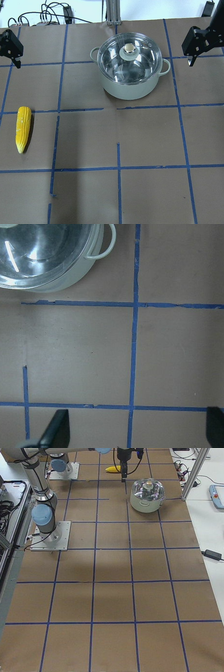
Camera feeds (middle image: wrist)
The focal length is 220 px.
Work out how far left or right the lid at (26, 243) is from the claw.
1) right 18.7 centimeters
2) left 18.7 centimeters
2
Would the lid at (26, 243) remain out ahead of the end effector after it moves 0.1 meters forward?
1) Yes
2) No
1
